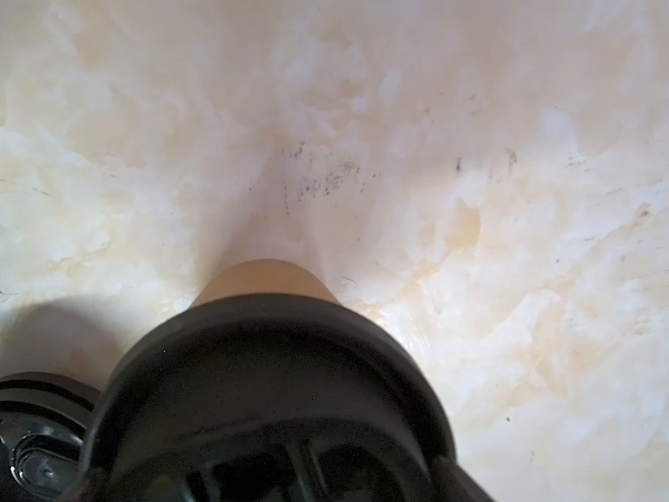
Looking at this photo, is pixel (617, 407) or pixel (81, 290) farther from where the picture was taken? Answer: Pixel (617, 407) is more distant.
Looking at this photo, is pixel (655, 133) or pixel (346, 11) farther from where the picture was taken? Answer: Pixel (655, 133) is more distant.
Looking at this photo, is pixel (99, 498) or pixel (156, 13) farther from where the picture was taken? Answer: Pixel (156, 13) is more distant.
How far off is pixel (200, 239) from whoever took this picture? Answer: Around 171 millimetres.
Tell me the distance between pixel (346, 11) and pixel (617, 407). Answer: approx 217 millimetres
